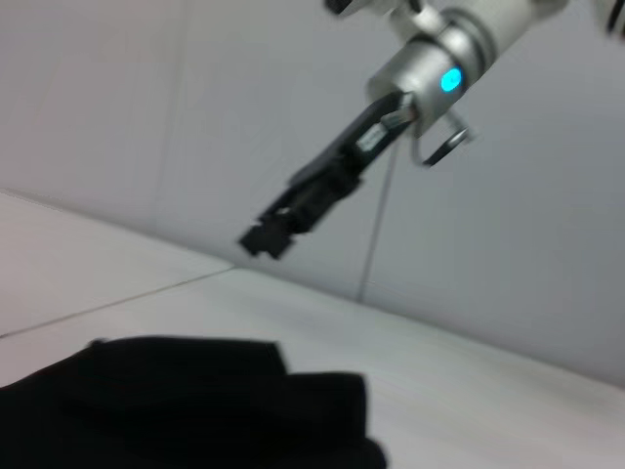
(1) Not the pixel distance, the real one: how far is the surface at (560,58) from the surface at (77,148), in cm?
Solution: Just about 76.1 cm.
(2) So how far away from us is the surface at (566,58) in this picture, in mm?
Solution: Looks like 802 mm.
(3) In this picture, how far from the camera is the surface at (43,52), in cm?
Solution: About 100.3 cm from the camera.
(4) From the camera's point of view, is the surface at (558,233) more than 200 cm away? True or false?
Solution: false
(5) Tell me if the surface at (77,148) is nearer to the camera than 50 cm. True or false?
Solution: false
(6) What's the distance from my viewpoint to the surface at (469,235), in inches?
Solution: 33.8 in from the camera.
